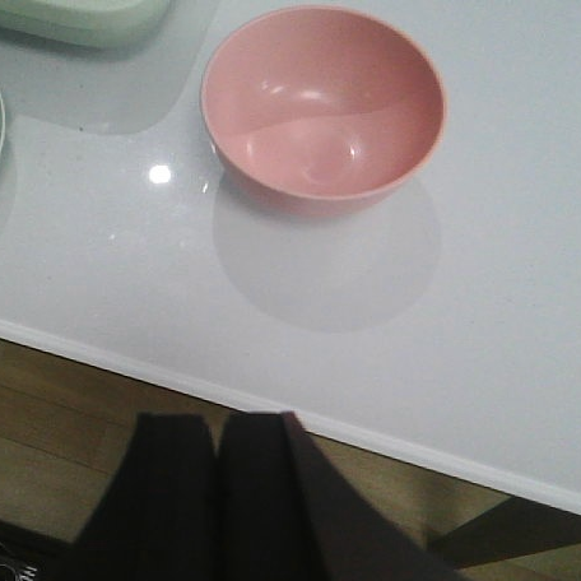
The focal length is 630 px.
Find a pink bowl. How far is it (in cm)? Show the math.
Position in the image: (324, 108)
Edge pixels: (212, 137), (438, 75)
Apparent size = √((438 − 212)² + (137 − 75)²) = 234 px
Physical size ≈ 13.1 cm
Distance from the camera = focal length × physical size ÷ apparent size = 630 × 13.1 ÷ 234 = 35.3 cm
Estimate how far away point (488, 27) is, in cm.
44.5
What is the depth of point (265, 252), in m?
0.375
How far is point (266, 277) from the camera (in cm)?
36.8
